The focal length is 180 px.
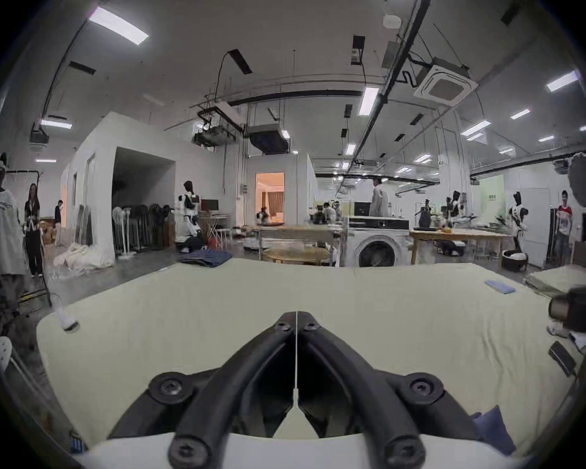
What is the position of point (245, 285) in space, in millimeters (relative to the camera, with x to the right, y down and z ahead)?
(-197, 214, 720)

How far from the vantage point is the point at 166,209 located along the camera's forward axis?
3636 millimetres

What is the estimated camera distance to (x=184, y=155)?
4.38 metres

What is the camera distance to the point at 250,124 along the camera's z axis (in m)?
5.83

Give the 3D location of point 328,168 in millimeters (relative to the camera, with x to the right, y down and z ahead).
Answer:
(1784, -3273, 8516)

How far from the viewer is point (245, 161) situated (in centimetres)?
642.2

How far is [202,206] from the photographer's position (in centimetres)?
501.3

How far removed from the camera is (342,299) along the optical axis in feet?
2.06

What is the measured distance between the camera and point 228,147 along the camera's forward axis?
19.341 ft

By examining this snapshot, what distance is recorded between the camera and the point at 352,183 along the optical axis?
7997 mm

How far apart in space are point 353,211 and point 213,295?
798.3cm

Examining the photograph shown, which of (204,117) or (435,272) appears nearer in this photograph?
(435,272)

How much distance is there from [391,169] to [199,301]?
9293 mm

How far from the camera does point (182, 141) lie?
4.25 meters

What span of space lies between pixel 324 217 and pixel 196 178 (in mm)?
4371

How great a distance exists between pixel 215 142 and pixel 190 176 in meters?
1.72

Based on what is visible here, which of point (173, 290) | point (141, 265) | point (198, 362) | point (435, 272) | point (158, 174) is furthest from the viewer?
point (158, 174)

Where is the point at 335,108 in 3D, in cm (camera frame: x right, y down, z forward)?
(173.5, -516.9, 610.5)

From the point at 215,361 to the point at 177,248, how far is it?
3.84 metres

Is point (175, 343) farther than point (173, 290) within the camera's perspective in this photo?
No

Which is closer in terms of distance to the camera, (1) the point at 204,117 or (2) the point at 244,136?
(1) the point at 204,117

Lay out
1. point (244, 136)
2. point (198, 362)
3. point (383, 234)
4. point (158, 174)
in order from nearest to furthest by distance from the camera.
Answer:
point (198, 362), point (383, 234), point (158, 174), point (244, 136)

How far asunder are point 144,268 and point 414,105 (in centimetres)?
941.6
